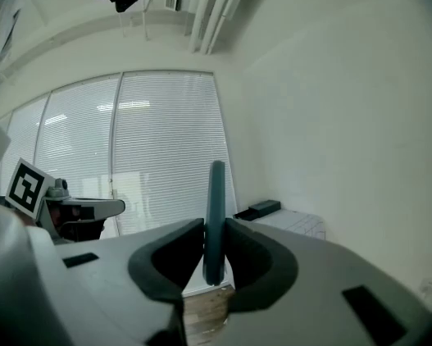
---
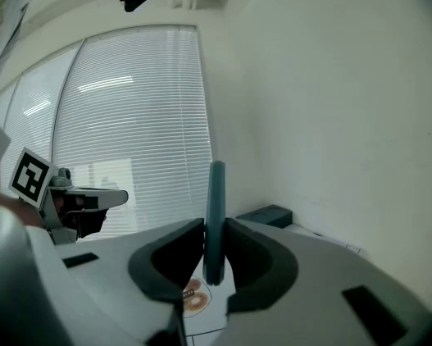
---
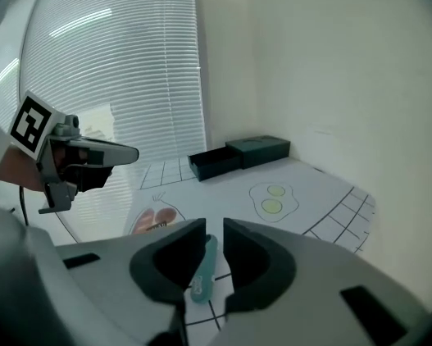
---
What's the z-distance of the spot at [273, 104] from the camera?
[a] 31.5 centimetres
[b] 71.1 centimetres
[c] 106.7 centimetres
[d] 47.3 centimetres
[d] 47.3 centimetres
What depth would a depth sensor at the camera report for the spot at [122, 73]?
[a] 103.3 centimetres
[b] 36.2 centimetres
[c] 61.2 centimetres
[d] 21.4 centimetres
[b] 36.2 centimetres
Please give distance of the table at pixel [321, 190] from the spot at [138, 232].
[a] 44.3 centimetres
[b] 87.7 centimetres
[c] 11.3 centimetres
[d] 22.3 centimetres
[a] 44.3 centimetres
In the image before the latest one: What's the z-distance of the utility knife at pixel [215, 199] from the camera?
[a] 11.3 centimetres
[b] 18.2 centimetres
[a] 11.3 centimetres
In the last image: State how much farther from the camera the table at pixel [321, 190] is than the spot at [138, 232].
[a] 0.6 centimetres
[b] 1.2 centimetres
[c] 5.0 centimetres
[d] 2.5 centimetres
[c] 5.0 centimetres
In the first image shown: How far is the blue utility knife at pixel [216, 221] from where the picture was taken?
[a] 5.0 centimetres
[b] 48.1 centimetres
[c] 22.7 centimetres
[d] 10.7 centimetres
[d] 10.7 centimetres
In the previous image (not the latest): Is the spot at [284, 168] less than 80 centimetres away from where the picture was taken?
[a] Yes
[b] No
[a] Yes
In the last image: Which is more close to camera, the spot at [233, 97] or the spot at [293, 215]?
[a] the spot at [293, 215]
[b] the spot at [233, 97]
[a] the spot at [293, 215]
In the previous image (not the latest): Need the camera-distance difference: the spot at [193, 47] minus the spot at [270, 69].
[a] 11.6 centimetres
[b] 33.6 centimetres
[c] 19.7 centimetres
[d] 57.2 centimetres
[c] 19.7 centimetres
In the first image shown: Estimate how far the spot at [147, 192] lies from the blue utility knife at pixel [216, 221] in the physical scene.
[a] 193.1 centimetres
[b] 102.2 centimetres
[b] 102.2 centimetres
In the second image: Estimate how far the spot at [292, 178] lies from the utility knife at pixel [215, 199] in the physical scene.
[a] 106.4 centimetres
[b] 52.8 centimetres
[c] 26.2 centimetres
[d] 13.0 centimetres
[b] 52.8 centimetres
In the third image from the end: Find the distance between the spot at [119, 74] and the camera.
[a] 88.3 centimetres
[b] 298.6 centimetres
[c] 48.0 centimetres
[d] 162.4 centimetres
[a] 88.3 centimetres
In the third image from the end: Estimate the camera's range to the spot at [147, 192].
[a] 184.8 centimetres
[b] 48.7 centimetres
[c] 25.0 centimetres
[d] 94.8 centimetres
[d] 94.8 centimetres
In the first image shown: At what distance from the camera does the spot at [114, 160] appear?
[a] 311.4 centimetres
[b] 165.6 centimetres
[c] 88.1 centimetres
[c] 88.1 centimetres
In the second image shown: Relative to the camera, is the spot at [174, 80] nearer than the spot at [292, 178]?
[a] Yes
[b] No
[b] No
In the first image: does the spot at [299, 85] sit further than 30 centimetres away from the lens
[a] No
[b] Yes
[b] Yes
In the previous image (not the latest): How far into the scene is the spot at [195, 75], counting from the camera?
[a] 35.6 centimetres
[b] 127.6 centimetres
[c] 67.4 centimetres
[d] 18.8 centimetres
[c] 67.4 centimetres
